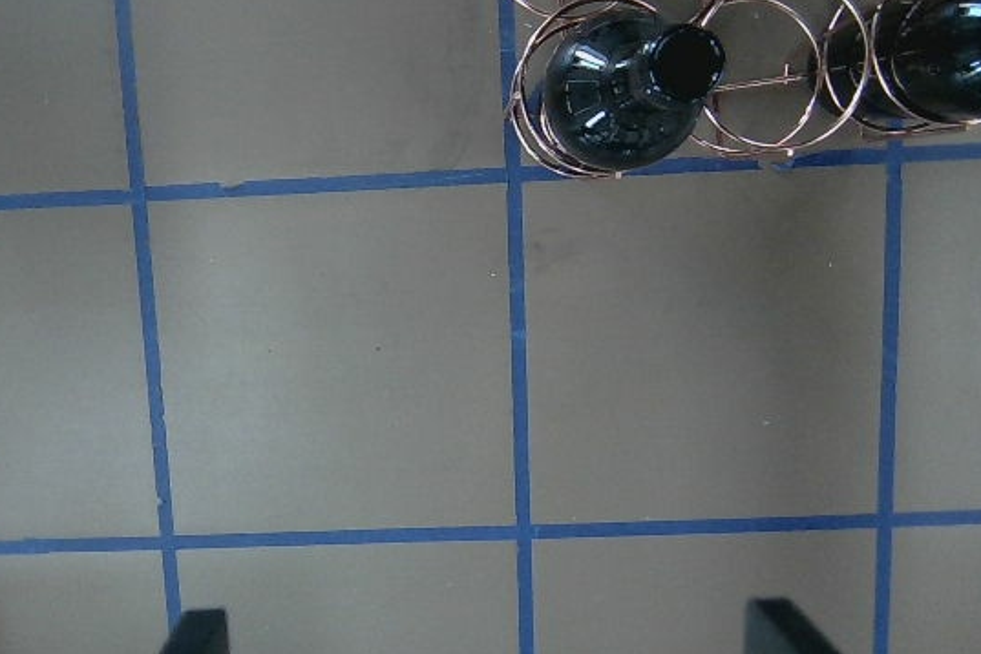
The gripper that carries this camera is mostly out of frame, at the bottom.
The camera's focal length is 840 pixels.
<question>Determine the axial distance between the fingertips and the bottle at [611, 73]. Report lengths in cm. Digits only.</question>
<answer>21.2</answer>
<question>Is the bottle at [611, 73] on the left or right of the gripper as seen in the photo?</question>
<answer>right</answer>
